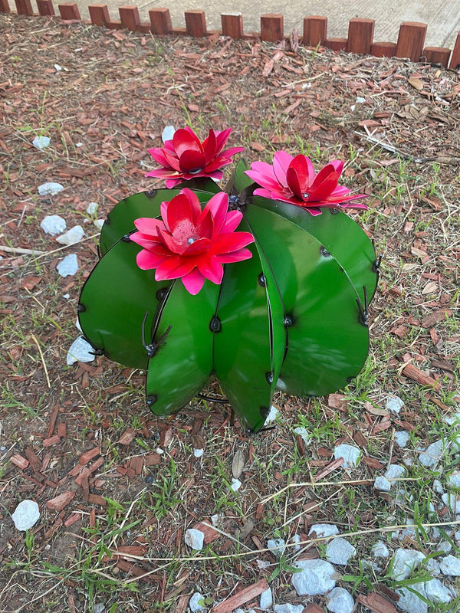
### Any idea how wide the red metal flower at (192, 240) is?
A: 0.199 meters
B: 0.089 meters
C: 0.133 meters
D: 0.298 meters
C

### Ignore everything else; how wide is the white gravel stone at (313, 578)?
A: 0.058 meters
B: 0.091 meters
A

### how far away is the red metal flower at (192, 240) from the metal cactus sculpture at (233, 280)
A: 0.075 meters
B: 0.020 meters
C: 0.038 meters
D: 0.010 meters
A

